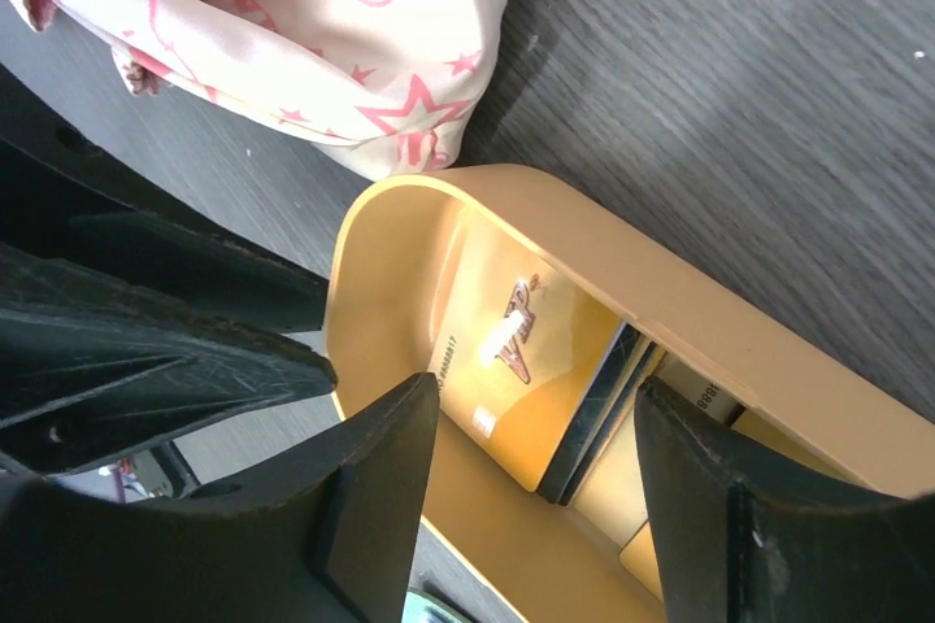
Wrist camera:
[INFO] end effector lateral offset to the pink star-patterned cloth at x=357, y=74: 0.04 meters left.
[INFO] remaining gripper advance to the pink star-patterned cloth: 0.04 meters.
